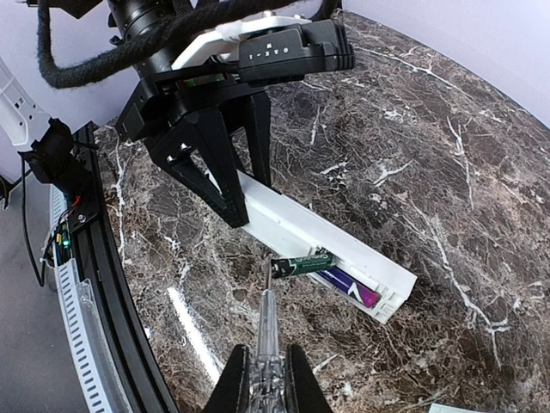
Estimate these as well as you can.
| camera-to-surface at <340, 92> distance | 0.466 meters |
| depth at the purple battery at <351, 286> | 0.160 meters |
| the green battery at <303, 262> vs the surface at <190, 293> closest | the green battery at <303, 262> |
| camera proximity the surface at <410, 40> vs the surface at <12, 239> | the surface at <12, 239> |
